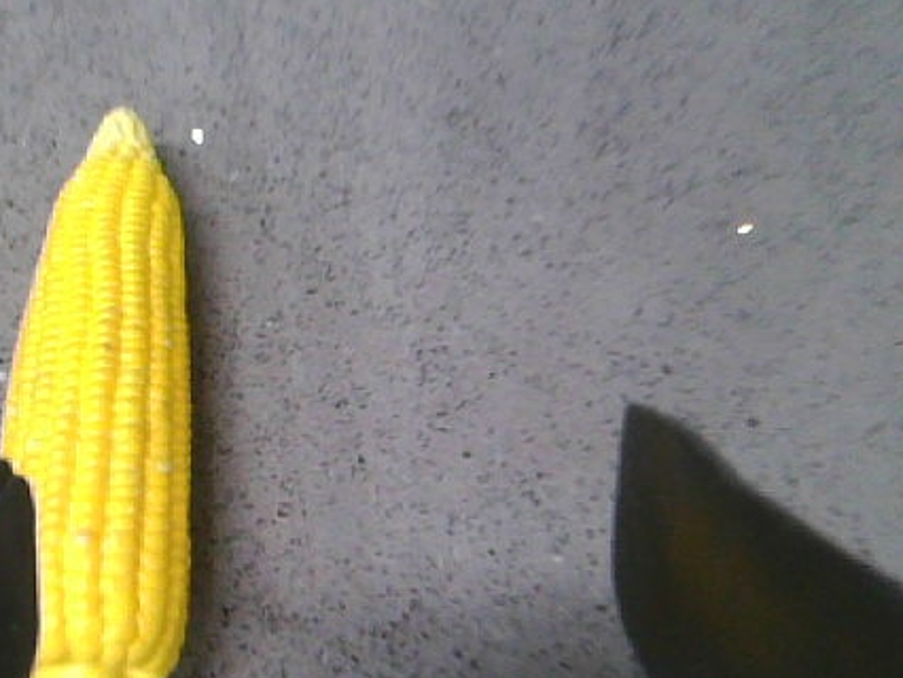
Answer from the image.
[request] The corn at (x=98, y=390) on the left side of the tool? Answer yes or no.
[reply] Yes.
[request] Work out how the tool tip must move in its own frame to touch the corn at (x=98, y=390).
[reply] Left by 5.8 cm; down by 5.8 cm; forward by 13.7 cm.
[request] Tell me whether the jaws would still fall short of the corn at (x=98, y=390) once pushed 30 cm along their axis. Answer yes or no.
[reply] No.
